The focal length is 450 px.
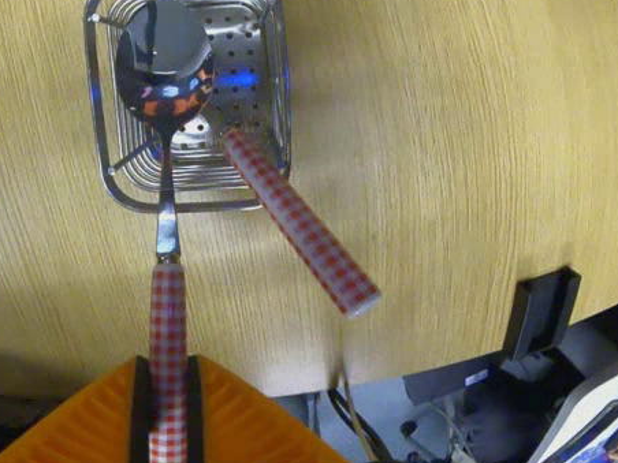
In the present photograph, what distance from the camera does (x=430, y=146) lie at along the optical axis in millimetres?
280

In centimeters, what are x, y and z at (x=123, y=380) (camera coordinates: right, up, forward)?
(-5.1, -5.3, 11.9)

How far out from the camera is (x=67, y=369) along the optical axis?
32.8 centimetres

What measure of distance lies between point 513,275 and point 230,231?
22.9 cm

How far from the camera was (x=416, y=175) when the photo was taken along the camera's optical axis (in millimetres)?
288

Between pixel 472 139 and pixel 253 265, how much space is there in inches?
6.95

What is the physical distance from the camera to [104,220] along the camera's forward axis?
0.275 metres

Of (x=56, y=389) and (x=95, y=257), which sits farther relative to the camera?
(x=56, y=389)

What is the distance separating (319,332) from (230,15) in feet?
0.852

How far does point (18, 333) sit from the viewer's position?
0.309 metres

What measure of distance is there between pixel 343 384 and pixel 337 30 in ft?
1.027

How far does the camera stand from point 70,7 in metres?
0.212

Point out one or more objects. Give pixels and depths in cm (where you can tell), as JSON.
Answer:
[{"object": "round wooden table", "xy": [486, 83], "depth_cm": 26.5}, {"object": "wire cutlery holder", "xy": [249, 78]}, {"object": "spoon", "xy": [167, 221], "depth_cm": 15.6}]

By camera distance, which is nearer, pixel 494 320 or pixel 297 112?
pixel 297 112

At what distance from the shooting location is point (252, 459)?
8.7 centimetres

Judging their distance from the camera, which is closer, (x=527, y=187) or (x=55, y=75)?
(x=55, y=75)

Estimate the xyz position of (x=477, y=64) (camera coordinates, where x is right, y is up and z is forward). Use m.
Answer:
(0.117, 0.115, 0.259)

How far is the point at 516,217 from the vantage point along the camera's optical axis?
1.021ft
